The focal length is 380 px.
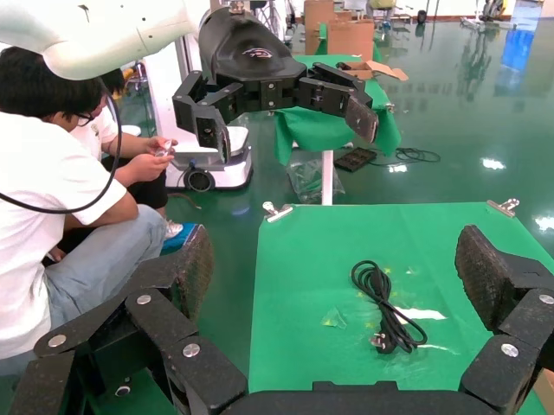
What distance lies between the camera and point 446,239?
2.529 feet

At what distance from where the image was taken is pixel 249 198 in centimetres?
235.9

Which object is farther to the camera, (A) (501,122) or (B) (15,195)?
(A) (501,122)

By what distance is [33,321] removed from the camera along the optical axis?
90.0cm

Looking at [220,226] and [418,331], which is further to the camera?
[220,226]

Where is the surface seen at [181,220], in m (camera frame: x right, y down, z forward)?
(-0.541, 0.072, 2.207)

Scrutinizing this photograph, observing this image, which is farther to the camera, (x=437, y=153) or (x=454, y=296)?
(x=437, y=153)

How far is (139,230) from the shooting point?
110.2cm

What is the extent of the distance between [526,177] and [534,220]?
0.484 metres

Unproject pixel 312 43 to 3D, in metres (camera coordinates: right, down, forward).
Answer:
(0.288, -1.297, 2.978)

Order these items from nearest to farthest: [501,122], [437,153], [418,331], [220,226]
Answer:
1. [418,331]
2. [220,226]
3. [437,153]
4. [501,122]

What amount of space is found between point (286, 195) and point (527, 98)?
2700 millimetres

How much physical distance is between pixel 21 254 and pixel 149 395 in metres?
0.707

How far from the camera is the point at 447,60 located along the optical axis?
4262 millimetres

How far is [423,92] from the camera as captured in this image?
364.6cm

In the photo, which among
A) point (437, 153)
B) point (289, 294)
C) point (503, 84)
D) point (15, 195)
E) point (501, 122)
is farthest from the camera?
point (503, 84)

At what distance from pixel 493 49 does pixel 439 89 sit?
1547 mm

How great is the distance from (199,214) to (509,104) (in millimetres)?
2936

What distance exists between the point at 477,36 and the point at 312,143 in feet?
14.967

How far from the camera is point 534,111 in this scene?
312.2 centimetres

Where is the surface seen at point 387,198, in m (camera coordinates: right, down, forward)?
(0.659, -0.054, 2.204)

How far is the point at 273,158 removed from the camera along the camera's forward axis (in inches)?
109.70

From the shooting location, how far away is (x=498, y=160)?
2.475m
